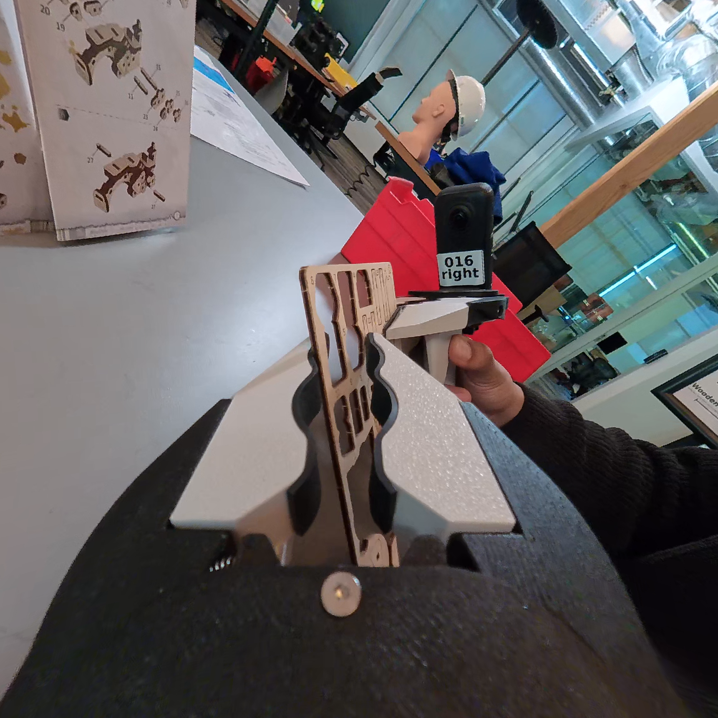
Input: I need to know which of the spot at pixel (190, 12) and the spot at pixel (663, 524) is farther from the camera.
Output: The spot at pixel (663, 524)
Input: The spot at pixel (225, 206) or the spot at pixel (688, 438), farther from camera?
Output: The spot at pixel (688, 438)
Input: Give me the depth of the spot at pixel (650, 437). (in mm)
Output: 2519 mm
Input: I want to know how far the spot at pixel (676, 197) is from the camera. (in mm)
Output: 4444 mm
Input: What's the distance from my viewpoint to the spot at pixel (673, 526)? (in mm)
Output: 314 mm
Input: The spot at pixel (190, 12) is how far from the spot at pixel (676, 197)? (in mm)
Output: 6178 mm
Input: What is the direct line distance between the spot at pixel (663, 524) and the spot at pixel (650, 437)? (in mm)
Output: 2890 mm
